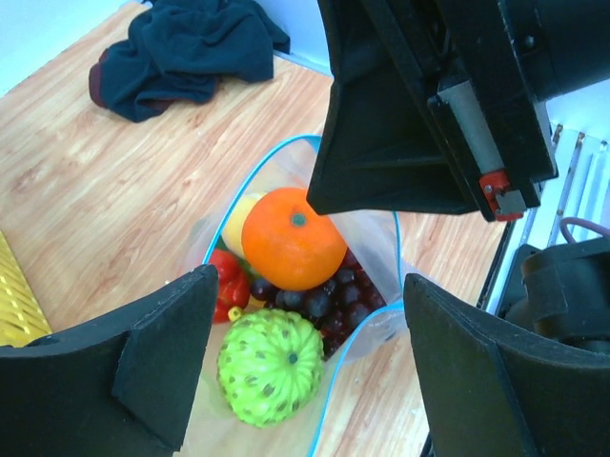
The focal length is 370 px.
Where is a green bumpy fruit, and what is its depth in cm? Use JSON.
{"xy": [270, 362], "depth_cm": 23.6}
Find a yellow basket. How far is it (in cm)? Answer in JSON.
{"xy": [24, 324], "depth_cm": 31.6}
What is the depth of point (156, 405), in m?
0.095
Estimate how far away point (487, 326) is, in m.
0.091
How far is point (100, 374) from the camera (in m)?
0.069
